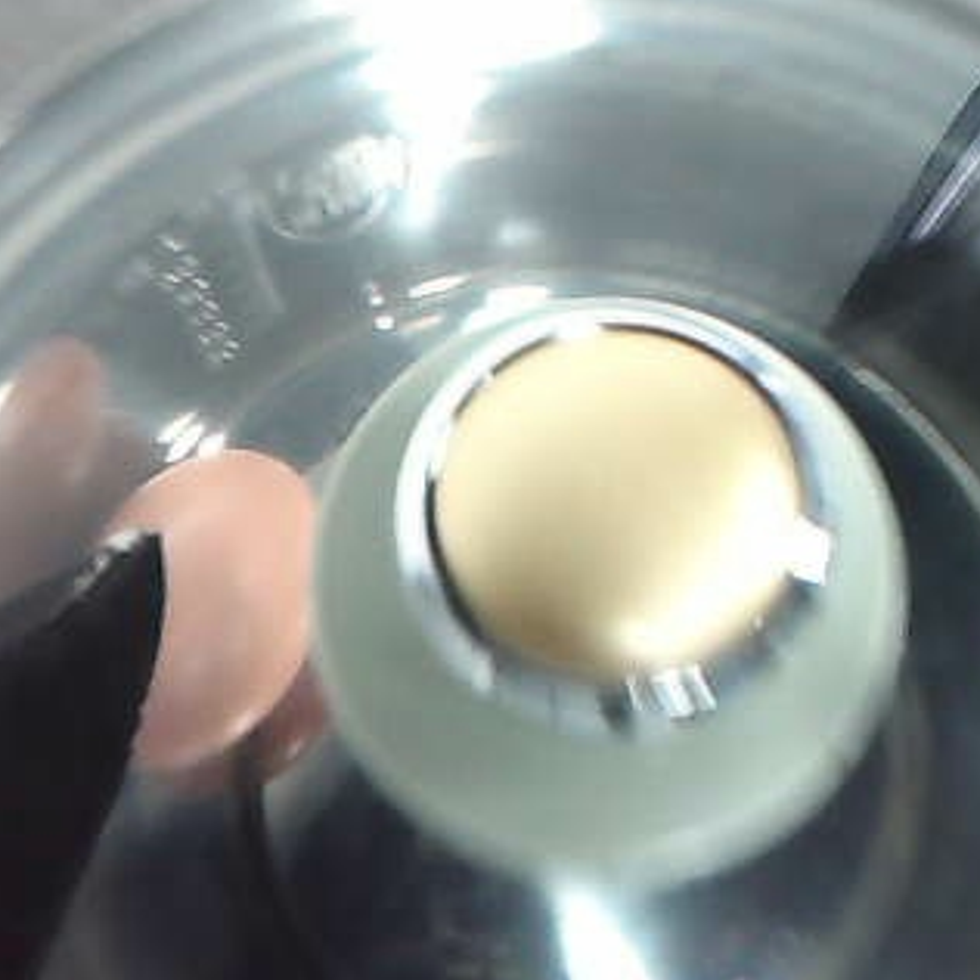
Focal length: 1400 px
From the camera, how far is the small reddish-brown egg at <234, 603>? Answer in inches. Say it as you would aloud.
ten inches
Measure how far the round sage-green knob at <609, 596> and the small reddish-brown egg at <234, 603> are from each other. Answer in inches. Say it as you would aloud.
five inches
